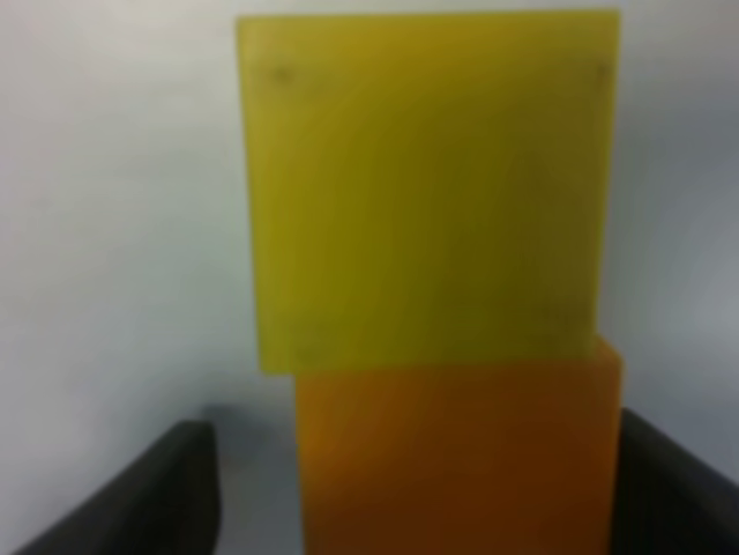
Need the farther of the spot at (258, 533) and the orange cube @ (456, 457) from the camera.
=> The spot at (258, 533), I'd say.
